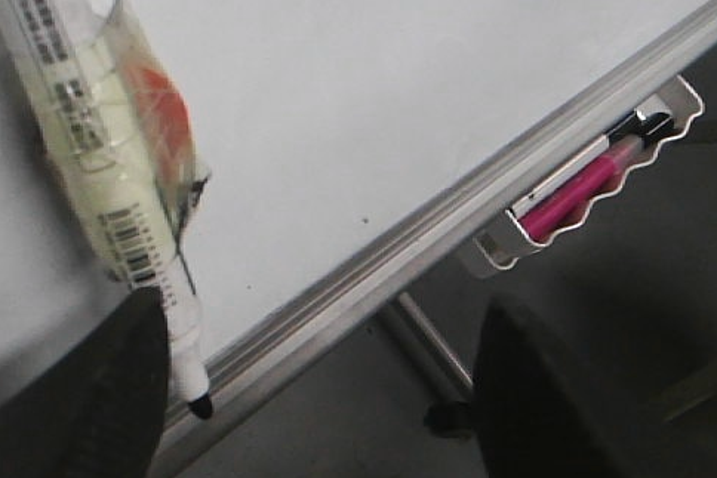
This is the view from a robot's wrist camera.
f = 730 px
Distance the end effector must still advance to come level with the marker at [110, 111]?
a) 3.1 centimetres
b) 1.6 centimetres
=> a
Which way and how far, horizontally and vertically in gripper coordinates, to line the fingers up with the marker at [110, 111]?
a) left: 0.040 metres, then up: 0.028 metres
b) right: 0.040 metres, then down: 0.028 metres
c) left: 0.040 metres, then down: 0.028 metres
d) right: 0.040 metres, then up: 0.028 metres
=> a
